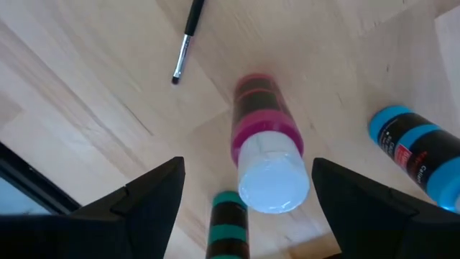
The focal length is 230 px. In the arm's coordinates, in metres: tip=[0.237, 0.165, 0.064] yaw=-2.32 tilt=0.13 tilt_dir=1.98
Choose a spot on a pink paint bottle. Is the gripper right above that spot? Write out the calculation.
Pink paint bottle: at (266, 151)
Spot straight below the gripper: (251, 167)
Offset right in the image ≈ 0.004 m
Offset up in the image ≈ 0.019 m
Image right, in the arm's axes = (cos(yaw), sin(yaw)) = (cos(-2.32), sin(-2.32)) = (-0.681, -0.732)
Image up, in the arm's axes = (-sin(yaw), cos(yaw)) = (0.732, -0.681)
Move = offset right * image right + offset up * image up = 0.004 * (-0.681, -0.732) + 0.019 * (0.732, -0.681) = (0.011, -0.016) m
Target = tip + move = (0.237, 0.165) + (0.011, -0.016) = (0.248, 0.149) m
Distance to move = sqrt(0.011^2 + (-0.016)^2) = 0.019 m
Lined up (within 0.02 m)? 0.019 < 0.02, so yes
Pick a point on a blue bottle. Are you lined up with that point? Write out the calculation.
Blue bottle: at (416, 154)
Spot straight below the gripper: (251, 167)
Offset right in the image ≈ 0.098 m
Offset up in the image ≈ -0.009 m (measured in the arm's xy plane; from this camera angle, the point appears above the landing spot)
Image right, in the arm's axes = (cos(yaw), sin(yaw)) = (cos(-2.32), sin(-2.32)) = (-0.681, -0.732)
Image up, in the arm's axes = (-sin(yaw), cos(yaw)) = (0.732, -0.681)
Move = offset right * image right + offset up * image up = 0.098 * (-0.681, -0.732) + (-0.009) * (0.732, -0.681) = (-0.073, -0.066) m
Target = tip + move = (0.237, 0.165) + (-0.073, -0.066) = (0.164, 0.099) m
Distance to move = sqrt((-0.073)^2 + (-0.066)^2) = 0.098 m
Lined up (within 0.02 m)? 0.098 >= 0.02, so no
